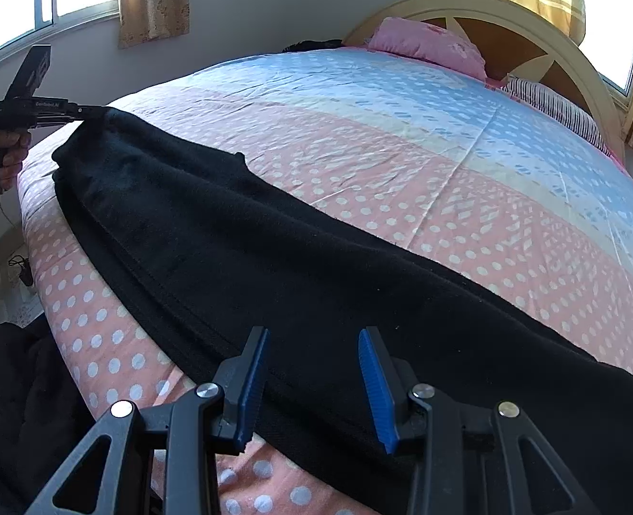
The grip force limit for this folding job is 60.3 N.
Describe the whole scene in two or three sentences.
A pair of black pants is laid out across a bed with a polka-dotted cover in a bedroom. Another gripper, held by a hand, is at one end of the garment on the left. Pillows lie at the far end of the bed, and daylight comes in through windows.
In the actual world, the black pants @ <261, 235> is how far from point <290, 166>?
135 mm
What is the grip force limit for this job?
60.3 N
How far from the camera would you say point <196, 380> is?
145 mm
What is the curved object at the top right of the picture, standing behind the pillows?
It is the headboard of a bed.
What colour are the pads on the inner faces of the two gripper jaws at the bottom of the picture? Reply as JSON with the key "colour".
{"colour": "blue"}
